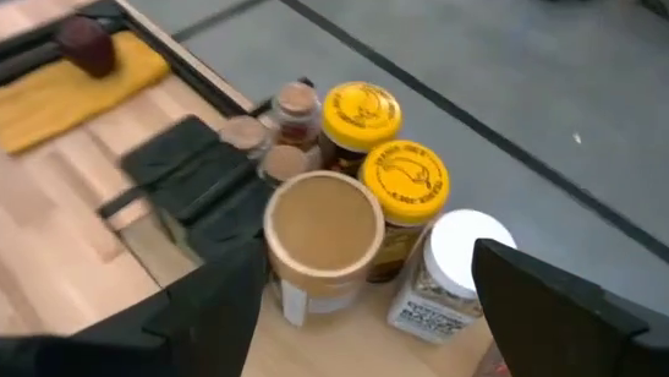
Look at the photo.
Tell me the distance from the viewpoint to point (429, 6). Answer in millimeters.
2144 millimeters
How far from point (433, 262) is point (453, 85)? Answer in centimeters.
175.0 centimeters
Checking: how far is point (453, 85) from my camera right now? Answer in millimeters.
1802 millimeters
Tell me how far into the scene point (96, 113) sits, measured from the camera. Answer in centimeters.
53.5 centimeters
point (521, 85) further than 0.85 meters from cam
yes
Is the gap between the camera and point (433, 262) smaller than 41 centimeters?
yes
